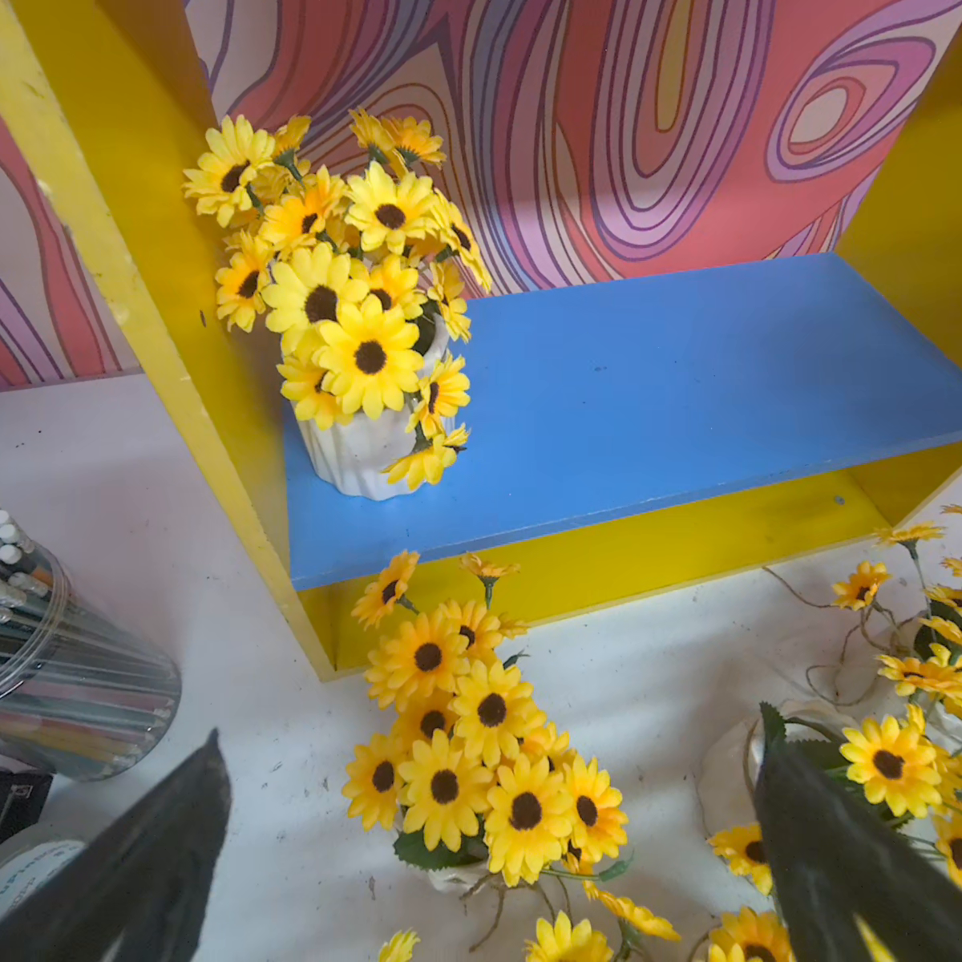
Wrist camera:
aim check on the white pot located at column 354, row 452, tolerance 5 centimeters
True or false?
False
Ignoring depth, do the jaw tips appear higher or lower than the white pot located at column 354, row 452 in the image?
Lower
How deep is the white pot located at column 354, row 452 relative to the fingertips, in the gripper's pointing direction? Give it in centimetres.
19.0 centimeters
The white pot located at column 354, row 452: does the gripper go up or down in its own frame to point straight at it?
Down
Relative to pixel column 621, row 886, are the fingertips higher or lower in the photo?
Higher
